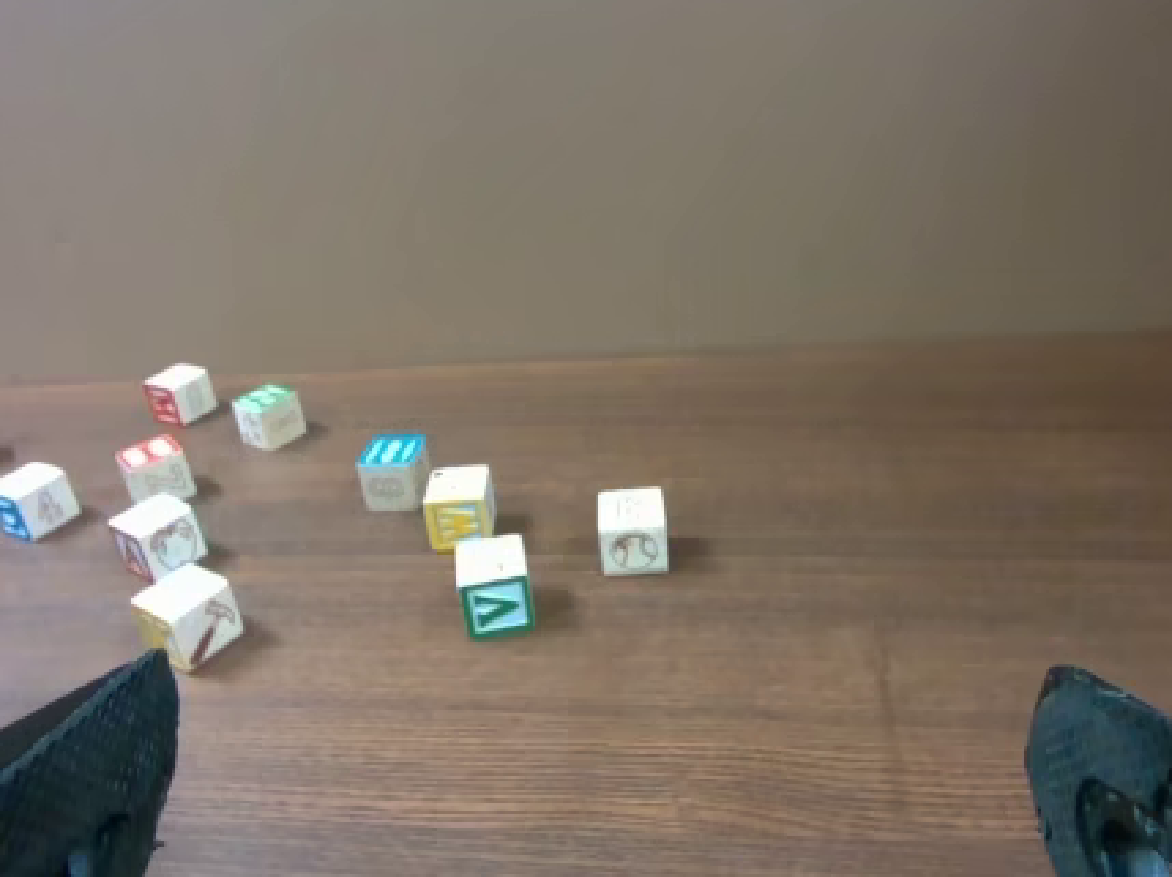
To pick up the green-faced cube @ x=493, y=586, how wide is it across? 2.8 cm.
